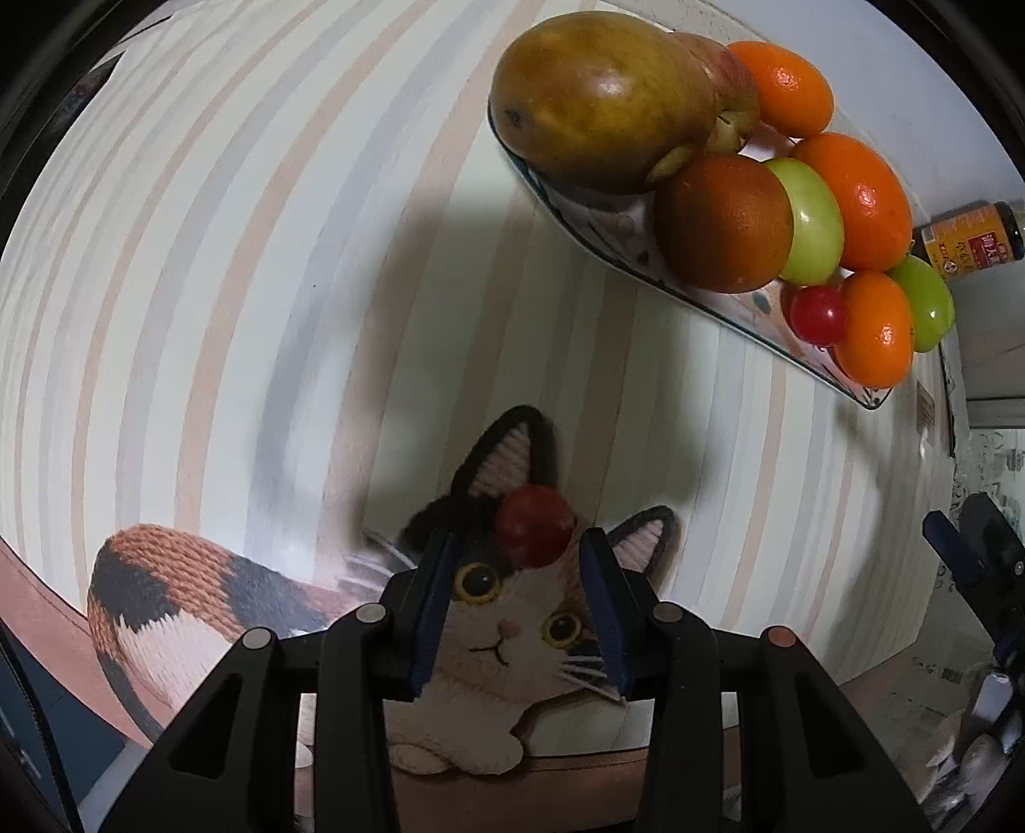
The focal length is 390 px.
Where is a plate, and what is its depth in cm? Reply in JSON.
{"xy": [616, 250], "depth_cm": 11.6}
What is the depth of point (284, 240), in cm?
11.2
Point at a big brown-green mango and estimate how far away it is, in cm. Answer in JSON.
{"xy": [598, 104], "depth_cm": 6.5}
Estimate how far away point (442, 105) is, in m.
0.124
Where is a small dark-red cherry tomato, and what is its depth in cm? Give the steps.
Location: (534, 526)
Endpoints: (502, 549), (565, 501)
Apparent size = sqrt((565 - 502)**2 + (549 - 501)**2) = 79 px
Physical size ~ 2.7 cm
Depth = focal length * physical size / apparent size = 390 * 2.7 / 79 = 13.3 cm
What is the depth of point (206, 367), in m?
0.107
